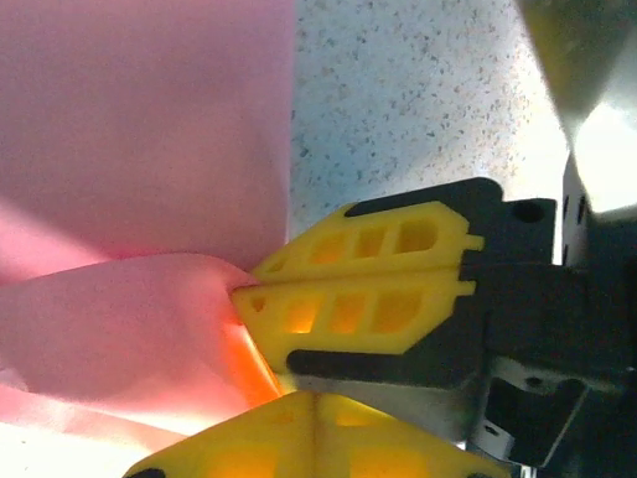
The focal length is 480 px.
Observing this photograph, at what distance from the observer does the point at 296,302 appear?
111 mm

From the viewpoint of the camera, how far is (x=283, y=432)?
0.074m

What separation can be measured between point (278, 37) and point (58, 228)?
0.228ft

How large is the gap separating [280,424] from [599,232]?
6.7 centimetres

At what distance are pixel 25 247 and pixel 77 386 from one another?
0.096 ft

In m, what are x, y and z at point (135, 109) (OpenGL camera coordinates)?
(-0.038, 0.027, -0.100)

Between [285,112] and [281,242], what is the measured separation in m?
0.036

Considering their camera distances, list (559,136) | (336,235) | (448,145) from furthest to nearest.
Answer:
(559,136), (448,145), (336,235)

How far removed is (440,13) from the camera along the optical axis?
0.168 m

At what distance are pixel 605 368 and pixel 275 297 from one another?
0.068 meters

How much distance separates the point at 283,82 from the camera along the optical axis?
12.6 cm

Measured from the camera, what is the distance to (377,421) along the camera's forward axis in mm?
77

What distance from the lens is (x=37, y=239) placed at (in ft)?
0.300

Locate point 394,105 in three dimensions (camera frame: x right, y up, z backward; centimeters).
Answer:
(2.5, 4.4, -16.2)

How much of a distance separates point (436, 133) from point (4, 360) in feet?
0.508

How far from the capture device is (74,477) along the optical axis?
0.108 meters

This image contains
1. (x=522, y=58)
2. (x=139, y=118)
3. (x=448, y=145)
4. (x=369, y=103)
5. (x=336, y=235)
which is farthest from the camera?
(x=522, y=58)

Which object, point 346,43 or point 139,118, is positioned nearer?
point 139,118

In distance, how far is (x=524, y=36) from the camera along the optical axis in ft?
0.715

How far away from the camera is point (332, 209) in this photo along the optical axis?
0.152 m

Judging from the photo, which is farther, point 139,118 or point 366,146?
point 366,146

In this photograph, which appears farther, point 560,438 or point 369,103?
point 369,103

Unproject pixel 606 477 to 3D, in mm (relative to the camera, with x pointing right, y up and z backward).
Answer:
(48, -39, -80)
